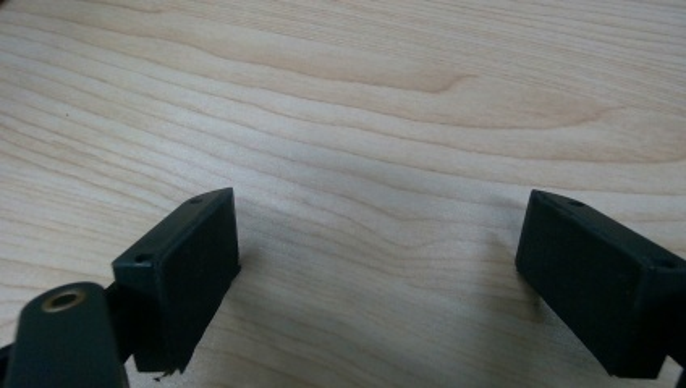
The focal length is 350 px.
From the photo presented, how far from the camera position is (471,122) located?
124mm

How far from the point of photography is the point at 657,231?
0.341ft

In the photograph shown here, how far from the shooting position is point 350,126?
4.86 inches

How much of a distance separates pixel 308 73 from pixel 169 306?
0.10m

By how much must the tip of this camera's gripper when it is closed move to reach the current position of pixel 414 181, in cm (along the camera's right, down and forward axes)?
(1.4, -1.0, 0.1)

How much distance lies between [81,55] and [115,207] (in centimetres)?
7.7

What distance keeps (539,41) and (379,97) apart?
0.07 meters

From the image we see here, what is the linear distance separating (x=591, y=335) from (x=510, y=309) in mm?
26

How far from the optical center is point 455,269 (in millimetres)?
100

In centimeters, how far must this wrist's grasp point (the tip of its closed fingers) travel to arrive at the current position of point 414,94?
5.0

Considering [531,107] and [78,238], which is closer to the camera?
[78,238]

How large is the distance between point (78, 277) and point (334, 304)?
74 millimetres

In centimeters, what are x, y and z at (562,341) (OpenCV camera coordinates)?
(5.7, 3.9, 9.0)

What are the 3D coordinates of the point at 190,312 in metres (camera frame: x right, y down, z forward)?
(-0.029, 0.023, 0.066)

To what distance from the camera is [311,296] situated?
0.317 ft

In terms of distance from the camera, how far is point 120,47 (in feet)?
0.47

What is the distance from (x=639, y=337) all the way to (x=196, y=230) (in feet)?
0.27

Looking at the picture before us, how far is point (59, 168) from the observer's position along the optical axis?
0.12 meters

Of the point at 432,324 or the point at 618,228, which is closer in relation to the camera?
the point at 618,228

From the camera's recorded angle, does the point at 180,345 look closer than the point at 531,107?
Yes

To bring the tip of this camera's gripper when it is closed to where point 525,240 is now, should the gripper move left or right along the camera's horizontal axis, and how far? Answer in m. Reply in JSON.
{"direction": "right", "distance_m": 0.037}

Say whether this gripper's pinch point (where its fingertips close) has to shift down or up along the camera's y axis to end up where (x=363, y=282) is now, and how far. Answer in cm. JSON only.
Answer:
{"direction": "down", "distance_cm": 1.8}

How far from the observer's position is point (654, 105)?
0.13 m

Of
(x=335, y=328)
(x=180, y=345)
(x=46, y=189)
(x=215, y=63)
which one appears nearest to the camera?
(x=180, y=345)

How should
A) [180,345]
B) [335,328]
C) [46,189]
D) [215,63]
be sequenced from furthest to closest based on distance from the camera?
[215,63]
[46,189]
[335,328]
[180,345]

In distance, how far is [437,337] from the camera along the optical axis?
91 mm

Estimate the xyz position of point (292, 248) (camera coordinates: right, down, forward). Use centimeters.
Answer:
(-1.5, 1.6, 10.3)
